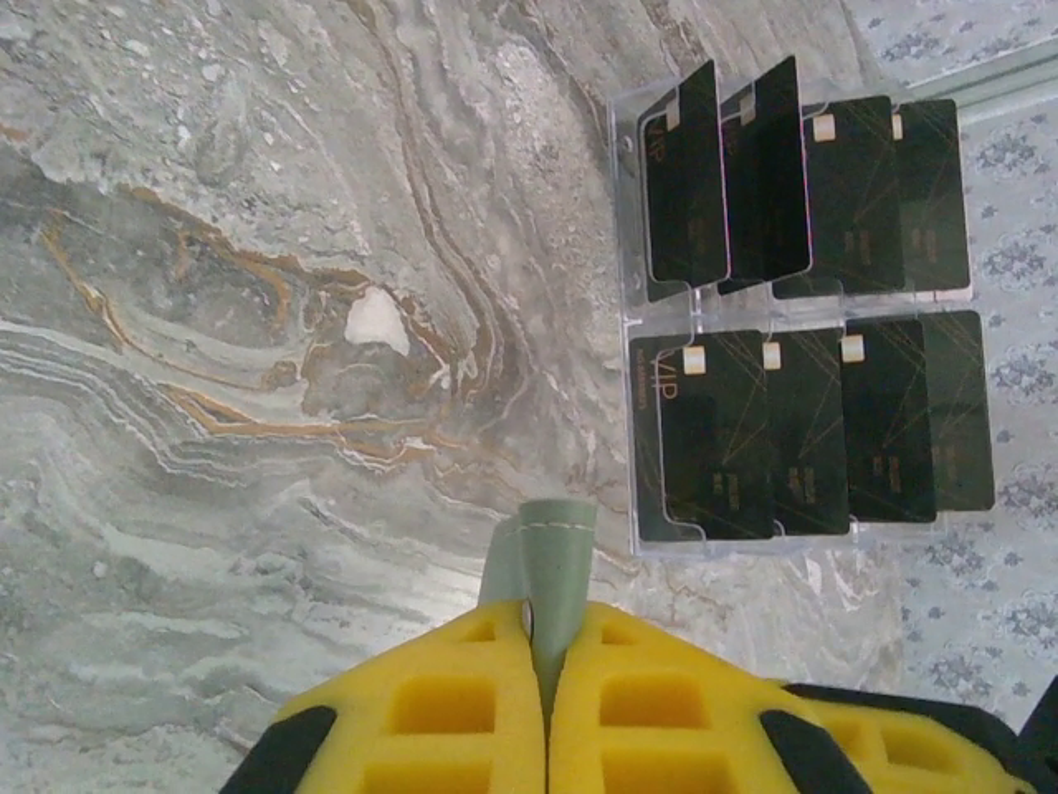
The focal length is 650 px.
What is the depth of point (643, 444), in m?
0.27
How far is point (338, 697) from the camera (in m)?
0.07
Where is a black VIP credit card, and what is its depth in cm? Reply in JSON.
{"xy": [681, 124], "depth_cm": 26.1}
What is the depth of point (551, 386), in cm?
24.0
